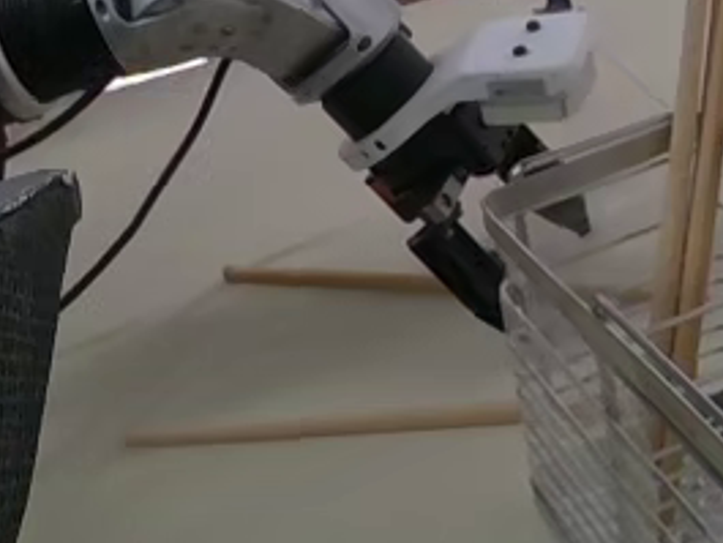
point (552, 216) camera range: 335 millimeters
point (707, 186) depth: 326 millimeters
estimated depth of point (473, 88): 405 millimeters
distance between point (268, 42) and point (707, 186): 165 millimeters
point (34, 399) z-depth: 88 millimeters
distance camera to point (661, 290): 330 millimeters
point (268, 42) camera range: 395 millimeters
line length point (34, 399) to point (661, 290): 268 millimeters
